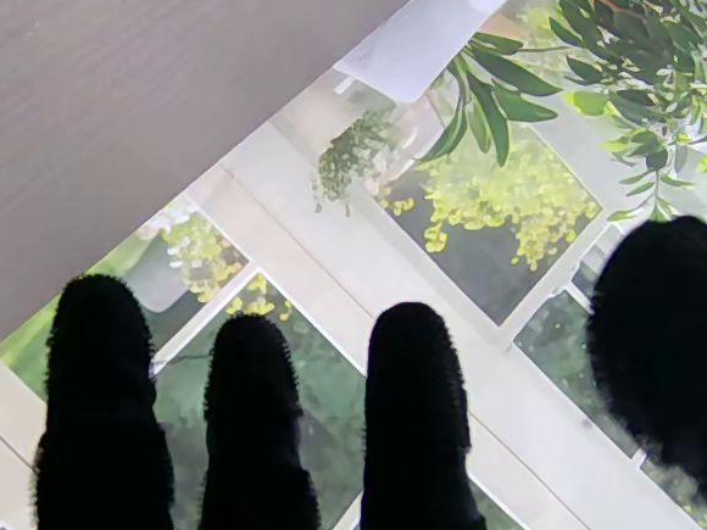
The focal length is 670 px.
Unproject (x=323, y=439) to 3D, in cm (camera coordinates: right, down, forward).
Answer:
(-2.7, 15.1, 57.4)

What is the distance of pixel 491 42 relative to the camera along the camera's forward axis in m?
0.751

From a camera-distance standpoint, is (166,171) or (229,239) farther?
(229,239)

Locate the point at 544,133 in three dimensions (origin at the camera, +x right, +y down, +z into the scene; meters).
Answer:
(0.187, -0.132, 0.750)

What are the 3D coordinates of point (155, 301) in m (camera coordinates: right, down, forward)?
(-0.169, 0.031, 0.548)

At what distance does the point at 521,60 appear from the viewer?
0.763 meters

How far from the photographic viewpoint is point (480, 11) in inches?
29.13

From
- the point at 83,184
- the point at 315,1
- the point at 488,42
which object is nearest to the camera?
the point at 83,184

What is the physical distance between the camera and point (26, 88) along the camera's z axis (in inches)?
9.38

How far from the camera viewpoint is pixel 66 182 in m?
0.338

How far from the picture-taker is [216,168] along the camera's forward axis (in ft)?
1.961

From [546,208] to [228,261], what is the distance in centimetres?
33.2

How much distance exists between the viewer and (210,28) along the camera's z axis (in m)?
0.344

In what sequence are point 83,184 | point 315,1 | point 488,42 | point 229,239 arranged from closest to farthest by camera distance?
point 83,184 < point 315,1 < point 229,239 < point 488,42

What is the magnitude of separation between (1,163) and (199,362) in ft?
1.033

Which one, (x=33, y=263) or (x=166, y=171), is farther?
(x=166, y=171)

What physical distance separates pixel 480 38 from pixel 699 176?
28.8 centimetres

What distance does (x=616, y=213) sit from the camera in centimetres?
76.0

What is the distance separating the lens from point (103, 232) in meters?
0.451

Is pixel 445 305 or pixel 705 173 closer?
pixel 445 305

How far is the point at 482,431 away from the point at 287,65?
363 millimetres

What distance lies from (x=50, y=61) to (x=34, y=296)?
0.239 m

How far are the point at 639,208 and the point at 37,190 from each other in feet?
2.101
